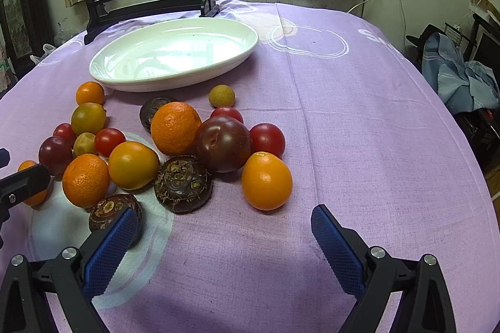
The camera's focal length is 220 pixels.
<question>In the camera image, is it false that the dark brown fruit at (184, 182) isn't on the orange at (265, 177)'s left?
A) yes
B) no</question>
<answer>A) yes</answer>
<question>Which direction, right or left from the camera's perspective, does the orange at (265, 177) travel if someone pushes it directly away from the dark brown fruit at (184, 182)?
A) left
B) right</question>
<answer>B) right</answer>
